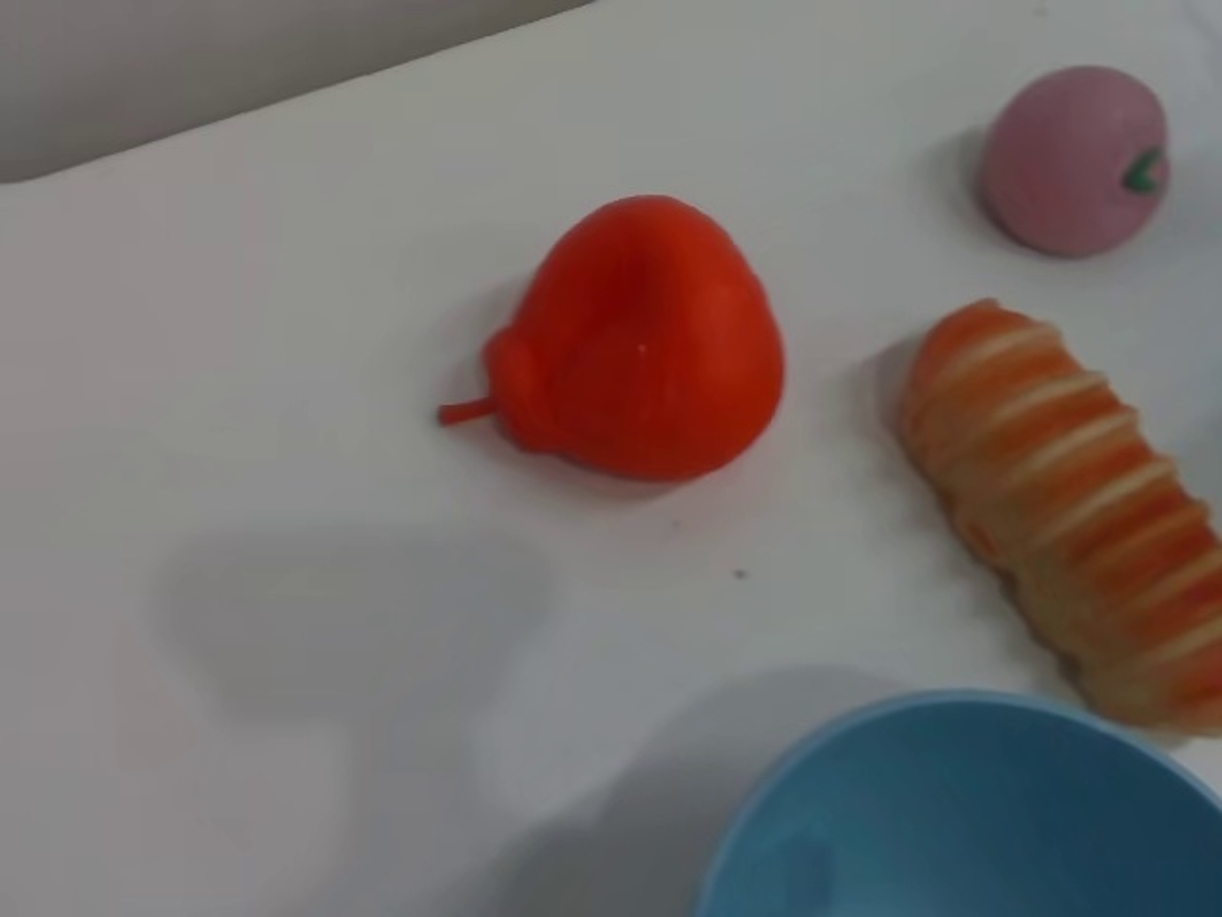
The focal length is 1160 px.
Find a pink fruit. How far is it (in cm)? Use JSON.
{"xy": [1075, 159], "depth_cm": 39.8}
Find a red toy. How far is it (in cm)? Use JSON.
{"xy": [640, 363], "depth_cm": 31.5}
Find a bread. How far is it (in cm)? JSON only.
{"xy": [1070, 507], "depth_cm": 32.9}
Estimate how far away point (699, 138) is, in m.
0.43
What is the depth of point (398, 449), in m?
0.35
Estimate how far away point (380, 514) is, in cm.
34.1
